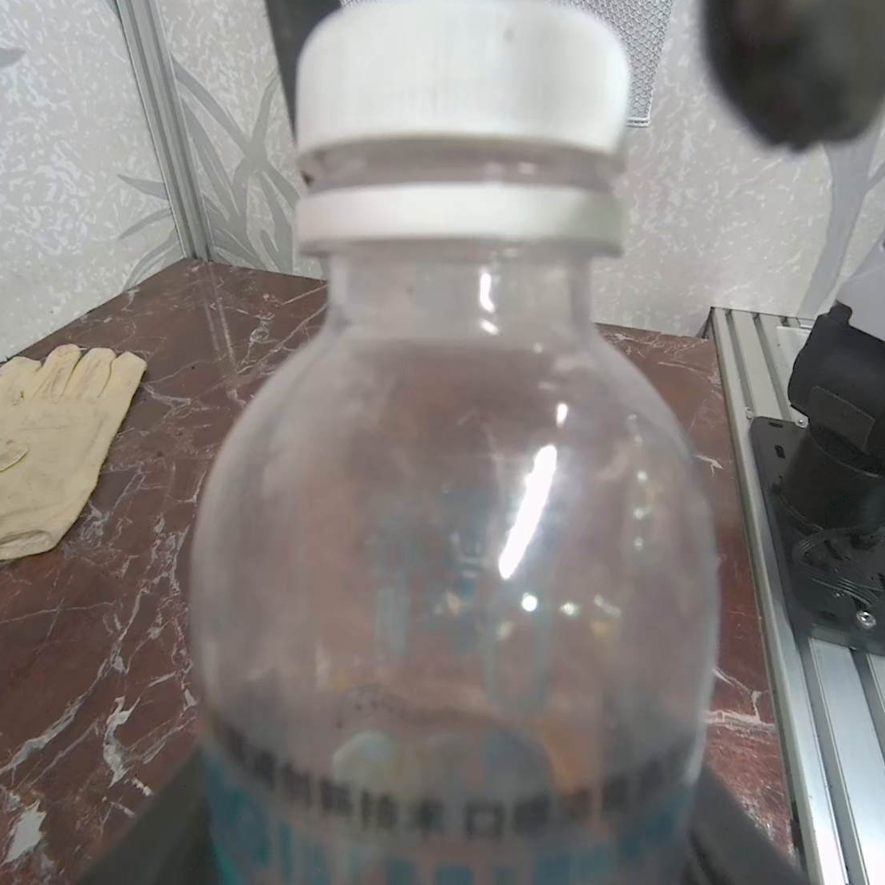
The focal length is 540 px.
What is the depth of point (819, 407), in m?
0.330
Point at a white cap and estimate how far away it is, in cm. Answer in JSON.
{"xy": [454, 61], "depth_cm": 4.8}
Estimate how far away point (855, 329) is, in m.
0.308
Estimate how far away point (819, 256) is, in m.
0.598
